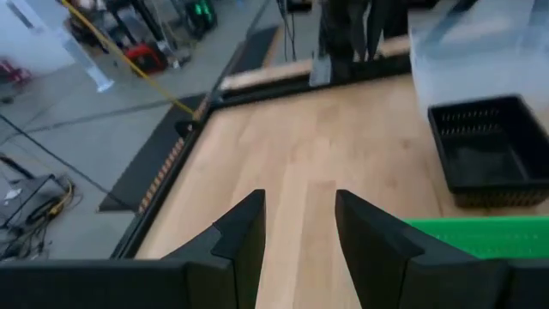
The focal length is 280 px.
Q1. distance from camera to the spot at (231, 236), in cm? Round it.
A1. About 7 centimetres.

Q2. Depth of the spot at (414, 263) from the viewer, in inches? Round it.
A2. Estimated at 2 inches.

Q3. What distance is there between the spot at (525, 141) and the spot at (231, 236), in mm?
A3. Estimated: 445 millimetres.

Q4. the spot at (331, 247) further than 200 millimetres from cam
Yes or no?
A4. Yes.

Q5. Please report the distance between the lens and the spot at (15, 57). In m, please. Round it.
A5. It's roughly 4.31 metres from the lens.

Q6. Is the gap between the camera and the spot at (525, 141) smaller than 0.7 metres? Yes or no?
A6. Yes.

